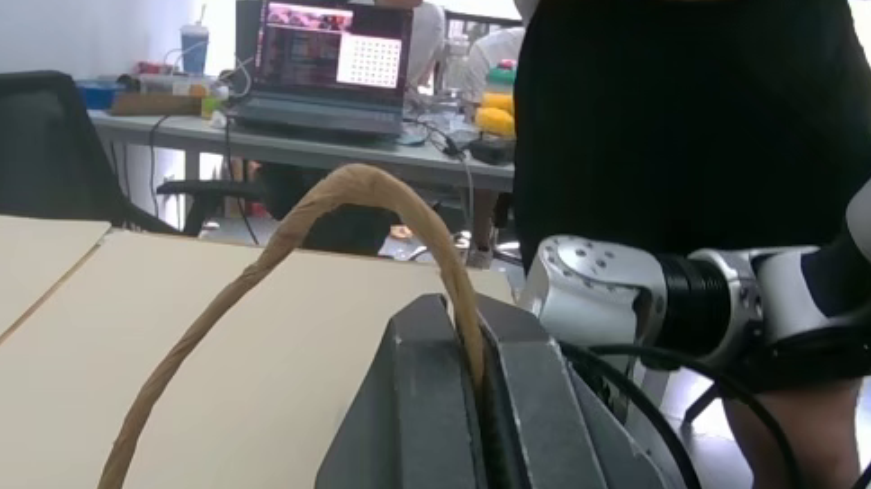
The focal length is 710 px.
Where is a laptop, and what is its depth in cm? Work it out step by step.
Position in the image: (328, 62)
Edges: (255, 60), (406, 74)
Size in the image = √((406 - 255)² + (74 - 60)²) = 152 px
Real size ≈ 26.9 cm
Depth = focal length · real size / size in the image = 710 · 26.9 / 152 = 125.7 cm
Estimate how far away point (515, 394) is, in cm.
6.9
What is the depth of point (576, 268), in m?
0.367
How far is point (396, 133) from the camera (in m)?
1.199
